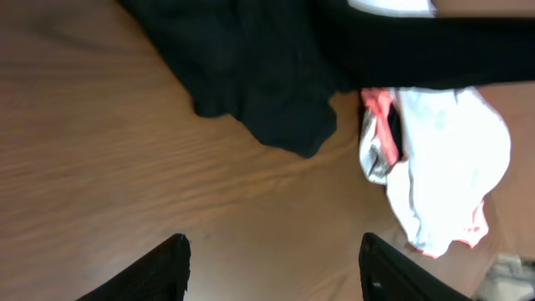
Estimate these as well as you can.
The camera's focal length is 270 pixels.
In the plane normal to the approach direction, the tool must move to align with the black fabric at column 443, row 53 by 0.189 meters right and 0.039 meters up.
Depth-wise, along the approach, the black fabric at column 443, row 53 lies in front of the fingers by 0.239 meters.
